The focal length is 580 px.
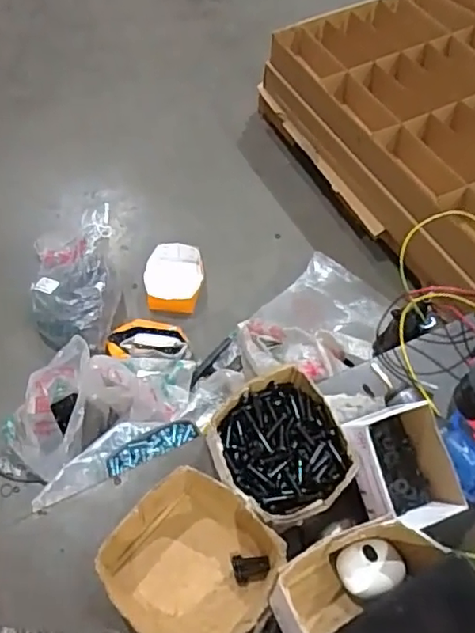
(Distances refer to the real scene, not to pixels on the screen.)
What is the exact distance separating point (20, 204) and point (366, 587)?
1580 millimetres

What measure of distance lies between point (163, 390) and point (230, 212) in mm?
664

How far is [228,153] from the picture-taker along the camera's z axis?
1.895 metres

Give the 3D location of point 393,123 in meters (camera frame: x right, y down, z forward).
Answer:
(0.412, -0.522, 1.570)

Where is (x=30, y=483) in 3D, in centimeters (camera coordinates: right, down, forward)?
(-47.3, 37.8, 129.6)

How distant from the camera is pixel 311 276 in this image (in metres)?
1.411

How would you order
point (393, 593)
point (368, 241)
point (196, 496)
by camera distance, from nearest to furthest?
point (393, 593)
point (196, 496)
point (368, 241)

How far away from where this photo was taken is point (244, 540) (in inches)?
25.95

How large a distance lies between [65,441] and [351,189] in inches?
42.12

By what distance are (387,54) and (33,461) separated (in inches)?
58.08

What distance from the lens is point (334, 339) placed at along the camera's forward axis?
1.295m

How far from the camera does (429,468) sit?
0.684 m

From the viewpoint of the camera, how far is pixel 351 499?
2.234 ft

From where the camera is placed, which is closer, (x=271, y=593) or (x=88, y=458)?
(x=271, y=593)

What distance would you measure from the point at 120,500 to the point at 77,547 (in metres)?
0.067

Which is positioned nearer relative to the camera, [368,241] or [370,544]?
[370,544]

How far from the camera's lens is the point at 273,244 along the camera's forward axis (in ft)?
5.716

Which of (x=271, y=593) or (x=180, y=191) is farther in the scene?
(x=180, y=191)

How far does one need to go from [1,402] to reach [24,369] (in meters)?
0.104

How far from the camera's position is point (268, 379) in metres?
0.703

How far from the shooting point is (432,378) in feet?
2.636

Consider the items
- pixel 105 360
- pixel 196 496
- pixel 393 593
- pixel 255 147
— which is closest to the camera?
pixel 393 593

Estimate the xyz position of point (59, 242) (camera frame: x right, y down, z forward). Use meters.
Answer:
(-0.499, -0.209, 1.561)
